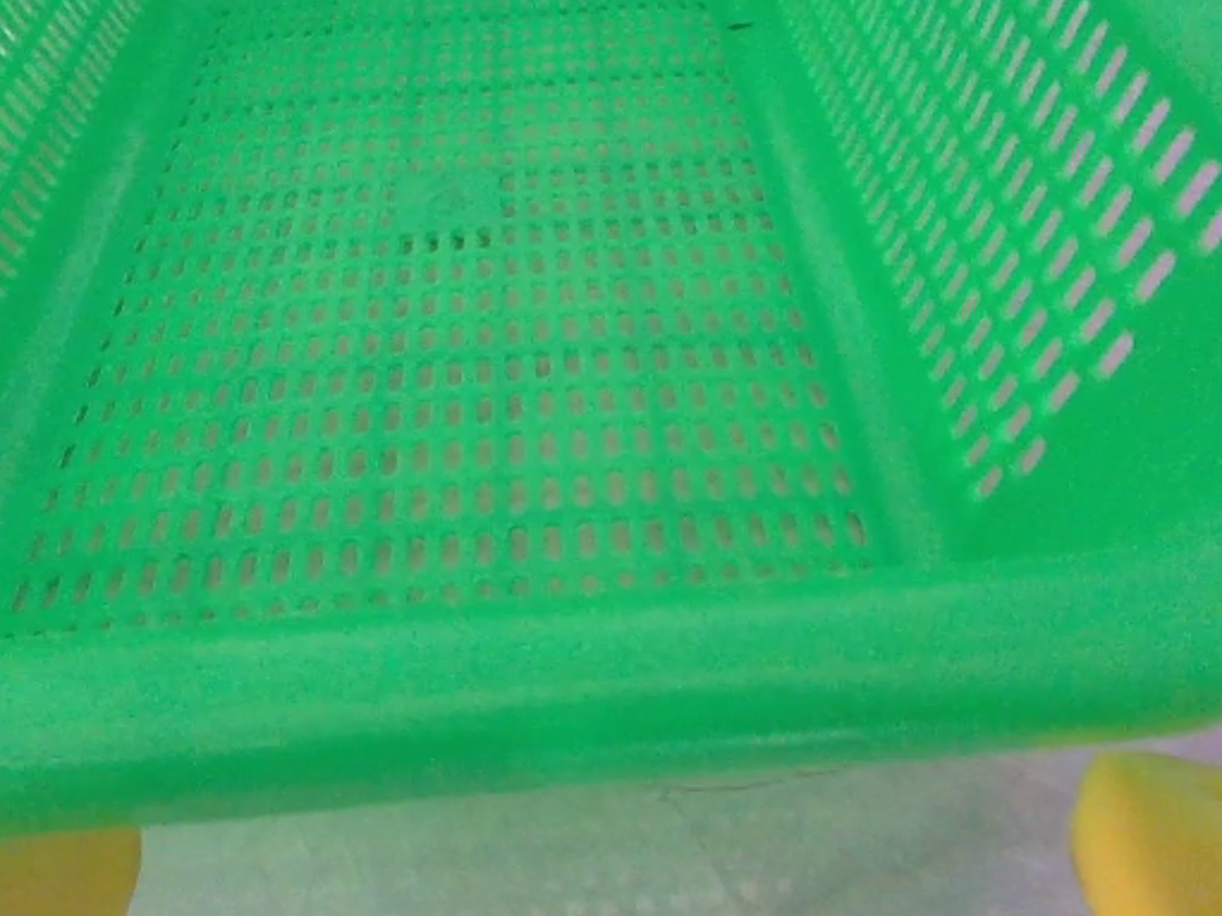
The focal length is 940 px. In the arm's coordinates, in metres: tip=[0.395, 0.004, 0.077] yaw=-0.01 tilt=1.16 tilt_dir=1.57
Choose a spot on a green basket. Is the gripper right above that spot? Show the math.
Green basket: at (445, 331)
Going straight down, the gripper lands at: (601, 807)
Gap right in the image ≈ -0.037 m
Gap up in the image ≈ 0.137 m
Image right, in the arm's axes = (cos(yaw), sin(yaw)) = (cos(-0.01), sin(-0.01)) = (1.000, -0.010)
Image up, in the arm's axes = (-sin(yaw), cos(yaw)) = (0.010, 1.000)
Move = gap right × image right + gap up × image up = -0.037 × (1.000, -0.010) + 0.137 × (0.010, 1.000) = (-0.036, 0.137) m
New position = tip + move = (0.395, 0.004) + (-0.036, 0.137) = (0.359, 0.141) m
Length of the move = √((-0.036)² + 0.137²) = 0.142 m
Lined up (within 0.02 m)? 0.142 ≥ 0.02, so no
